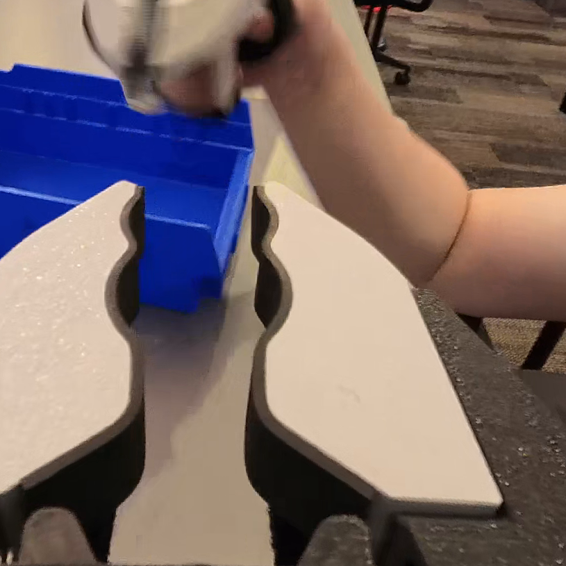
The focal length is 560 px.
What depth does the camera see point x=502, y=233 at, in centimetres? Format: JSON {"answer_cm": 43.8}
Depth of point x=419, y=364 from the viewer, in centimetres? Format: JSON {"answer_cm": 8.6}
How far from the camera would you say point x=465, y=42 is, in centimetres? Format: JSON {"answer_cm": 324.6}
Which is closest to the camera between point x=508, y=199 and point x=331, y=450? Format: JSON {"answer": "point x=331, y=450"}
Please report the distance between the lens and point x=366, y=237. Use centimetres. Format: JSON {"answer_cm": 43.1}
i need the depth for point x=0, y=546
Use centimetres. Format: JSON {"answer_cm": 6.3}
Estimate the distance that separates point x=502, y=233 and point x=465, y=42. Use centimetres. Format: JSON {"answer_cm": 323.8}
